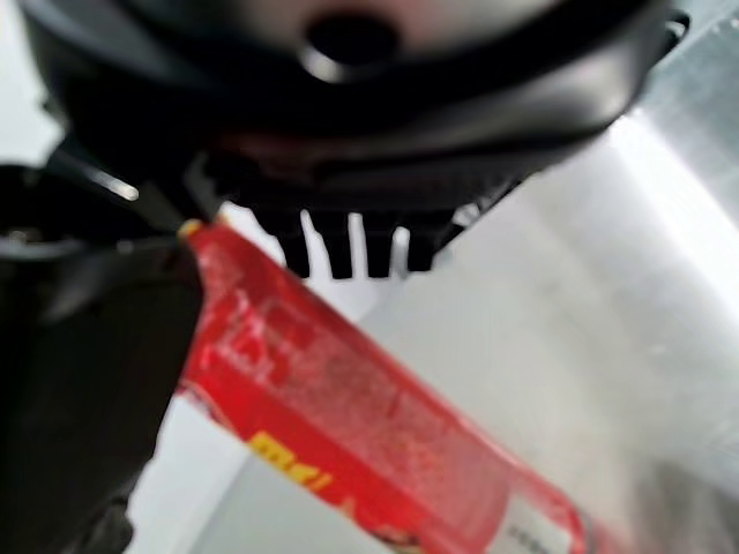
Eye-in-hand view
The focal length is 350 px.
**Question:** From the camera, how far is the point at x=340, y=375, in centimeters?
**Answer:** 12.9

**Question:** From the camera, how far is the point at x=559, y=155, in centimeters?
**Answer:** 6.1

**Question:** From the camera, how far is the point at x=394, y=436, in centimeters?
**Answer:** 12.9

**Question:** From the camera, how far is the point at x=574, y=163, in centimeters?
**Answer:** 45.2

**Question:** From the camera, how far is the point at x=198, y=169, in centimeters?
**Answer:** 6.1

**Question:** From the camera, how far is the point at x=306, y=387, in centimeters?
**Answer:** 12.5

